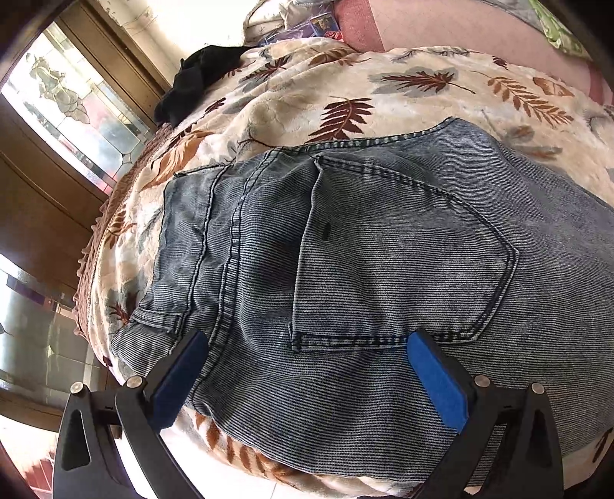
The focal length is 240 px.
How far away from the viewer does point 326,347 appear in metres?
0.10

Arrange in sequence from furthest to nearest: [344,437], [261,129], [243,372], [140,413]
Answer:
[261,129] > [243,372] > [344,437] > [140,413]

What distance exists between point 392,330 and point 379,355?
0.043 feet

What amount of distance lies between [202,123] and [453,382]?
1.694 ft

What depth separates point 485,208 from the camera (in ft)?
0.38

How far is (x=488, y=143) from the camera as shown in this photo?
4.82 inches

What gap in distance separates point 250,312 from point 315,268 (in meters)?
0.04

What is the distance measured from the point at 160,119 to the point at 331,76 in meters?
0.47

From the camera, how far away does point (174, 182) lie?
0.19 m

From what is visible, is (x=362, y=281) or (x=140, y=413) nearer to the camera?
(x=140, y=413)

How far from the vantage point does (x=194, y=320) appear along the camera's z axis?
0.13m

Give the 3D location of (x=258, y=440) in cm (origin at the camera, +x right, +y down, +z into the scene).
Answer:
(-2.3, 8.5, 8.9)

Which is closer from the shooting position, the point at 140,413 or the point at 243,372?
the point at 140,413

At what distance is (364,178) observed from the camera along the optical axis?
0.13m

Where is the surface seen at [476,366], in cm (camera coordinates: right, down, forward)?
(7.9, 4.7, 8.1)

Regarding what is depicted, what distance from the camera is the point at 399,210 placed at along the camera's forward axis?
0.407 ft

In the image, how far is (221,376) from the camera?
108 millimetres

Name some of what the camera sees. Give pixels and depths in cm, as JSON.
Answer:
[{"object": "blue denim pants", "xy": [384, 249], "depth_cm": 11.3}, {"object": "black garment", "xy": [196, 81], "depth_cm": 43.2}, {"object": "leaf-print blanket", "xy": [384, 85], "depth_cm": 24.5}]
